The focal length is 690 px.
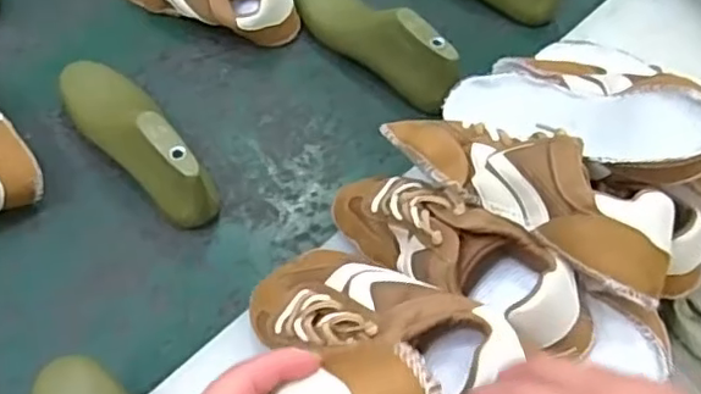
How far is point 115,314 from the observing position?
2.058 ft

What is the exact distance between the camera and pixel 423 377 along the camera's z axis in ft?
1.061

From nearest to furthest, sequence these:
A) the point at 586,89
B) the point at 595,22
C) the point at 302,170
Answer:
1. the point at 586,89
2. the point at 302,170
3. the point at 595,22

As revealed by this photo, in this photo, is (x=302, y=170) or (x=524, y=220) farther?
(x=302, y=170)

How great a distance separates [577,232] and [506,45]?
0.435 m

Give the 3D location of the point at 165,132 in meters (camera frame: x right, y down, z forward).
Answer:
(-0.178, -0.062, 0.644)

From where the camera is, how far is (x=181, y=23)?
33.71 inches

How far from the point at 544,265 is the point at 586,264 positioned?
0.036 meters

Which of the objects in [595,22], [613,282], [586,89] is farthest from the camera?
[595,22]

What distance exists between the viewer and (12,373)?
0.585m

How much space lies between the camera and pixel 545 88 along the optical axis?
24.40 inches

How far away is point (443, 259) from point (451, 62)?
0.290 metres

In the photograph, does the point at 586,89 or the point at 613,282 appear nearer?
the point at 613,282

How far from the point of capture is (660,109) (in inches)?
20.65

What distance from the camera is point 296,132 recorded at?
2.527ft

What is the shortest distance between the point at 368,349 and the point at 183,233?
0.389m

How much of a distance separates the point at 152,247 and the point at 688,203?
1.598 feet

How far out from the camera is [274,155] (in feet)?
2.442

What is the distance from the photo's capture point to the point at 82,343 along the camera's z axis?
0.611m

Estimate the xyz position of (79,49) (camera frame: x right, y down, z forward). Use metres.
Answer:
(-0.340, -0.185, 0.827)

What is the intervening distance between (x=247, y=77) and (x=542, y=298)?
46.5cm

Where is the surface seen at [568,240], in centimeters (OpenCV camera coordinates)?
(15.2, 3.0, 50.4)

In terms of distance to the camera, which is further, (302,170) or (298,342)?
(302,170)
